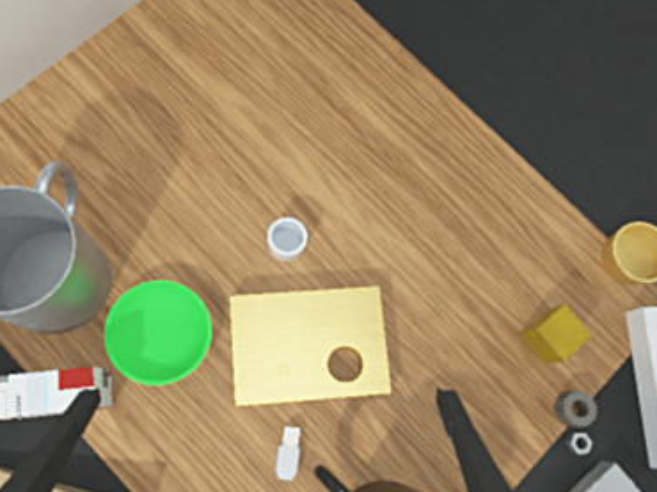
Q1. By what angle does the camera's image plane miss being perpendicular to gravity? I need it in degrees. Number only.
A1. 18

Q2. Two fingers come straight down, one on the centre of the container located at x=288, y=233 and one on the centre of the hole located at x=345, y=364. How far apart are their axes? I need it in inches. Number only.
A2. 4.5

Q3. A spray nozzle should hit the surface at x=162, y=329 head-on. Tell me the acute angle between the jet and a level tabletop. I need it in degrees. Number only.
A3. 90

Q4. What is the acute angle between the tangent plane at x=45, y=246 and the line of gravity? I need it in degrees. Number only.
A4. 89

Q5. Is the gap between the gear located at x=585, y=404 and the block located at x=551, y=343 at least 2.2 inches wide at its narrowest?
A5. No

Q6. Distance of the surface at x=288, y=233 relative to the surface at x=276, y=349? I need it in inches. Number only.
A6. 4.1

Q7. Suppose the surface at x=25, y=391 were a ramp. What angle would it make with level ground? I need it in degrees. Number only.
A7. 0

